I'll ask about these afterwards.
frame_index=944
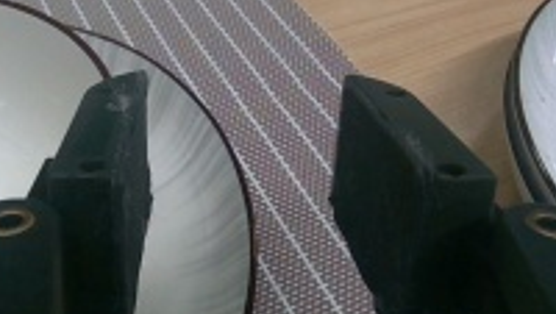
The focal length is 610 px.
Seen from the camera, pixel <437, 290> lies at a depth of 8.2 centimeters.
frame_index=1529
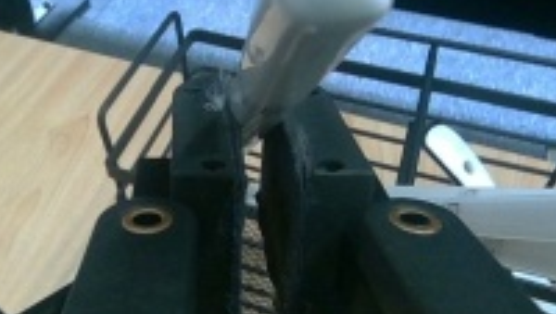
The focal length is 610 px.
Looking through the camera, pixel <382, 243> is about 7.4 centimeters away.
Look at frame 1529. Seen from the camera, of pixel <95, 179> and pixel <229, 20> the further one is pixel <229, 20>.
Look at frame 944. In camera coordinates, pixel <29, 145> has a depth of 16.3 centimeters.
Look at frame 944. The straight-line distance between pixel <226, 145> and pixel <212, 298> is 4.4 centimeters.
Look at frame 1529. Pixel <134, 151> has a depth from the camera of 37.9 centimeters.
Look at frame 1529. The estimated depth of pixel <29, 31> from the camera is 143.3 centimeters.
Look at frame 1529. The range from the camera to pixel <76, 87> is 41.6 centimeters.
